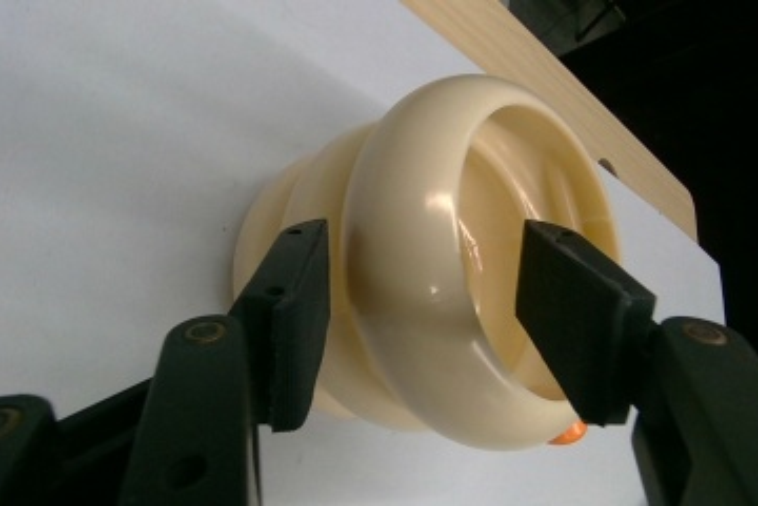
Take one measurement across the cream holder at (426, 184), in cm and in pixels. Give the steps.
Actual size: about 9.2 cm
Opposite edges: (382, 424), (473, 76)
Apparent size = sqrt((473 - 382)^2 + (424 - 76)^2) = 360 px
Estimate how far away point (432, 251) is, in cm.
8.8
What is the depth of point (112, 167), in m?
0.147
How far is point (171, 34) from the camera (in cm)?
16.5
